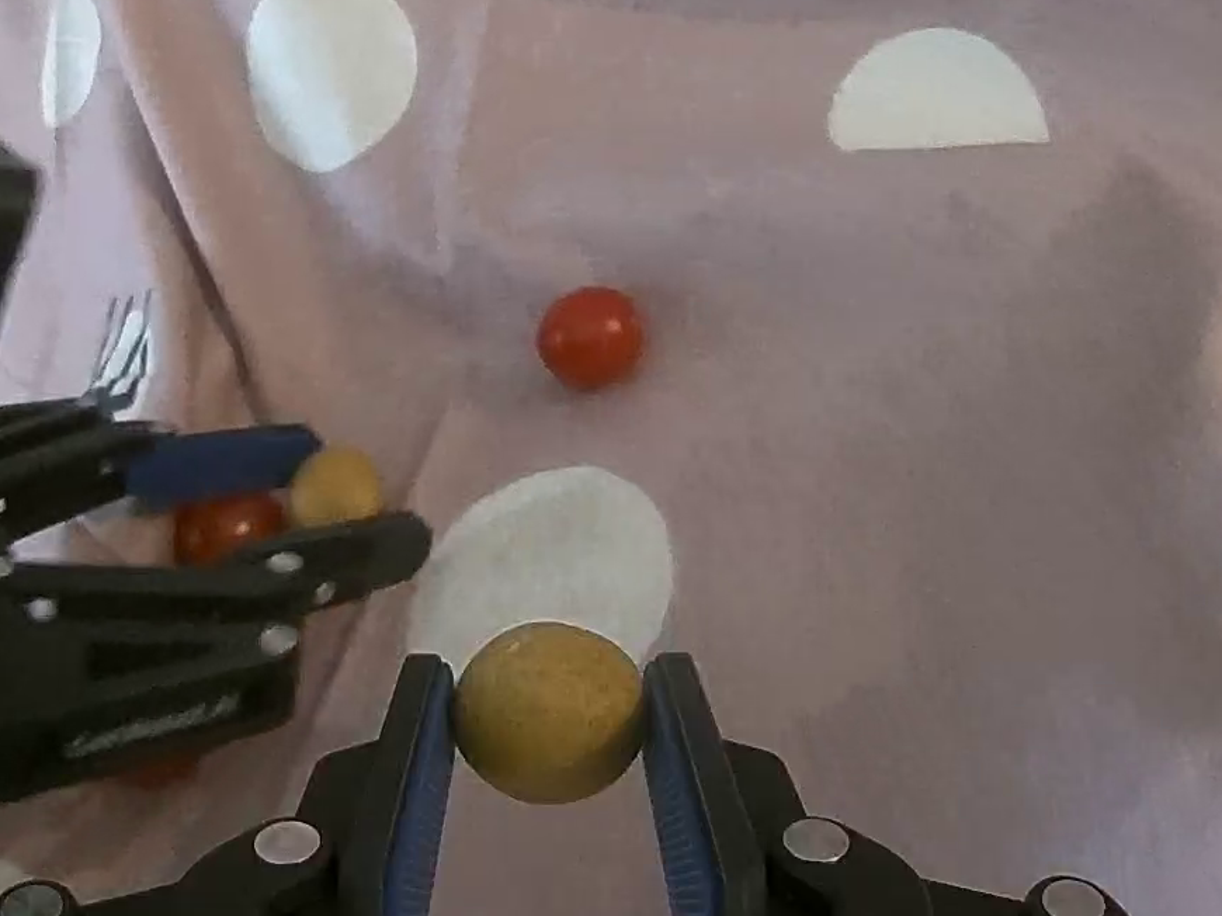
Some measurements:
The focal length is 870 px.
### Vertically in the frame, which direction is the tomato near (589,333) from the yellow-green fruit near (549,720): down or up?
Up

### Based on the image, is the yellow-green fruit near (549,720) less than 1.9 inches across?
Yes

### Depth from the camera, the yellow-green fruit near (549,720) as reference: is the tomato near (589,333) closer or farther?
Farther

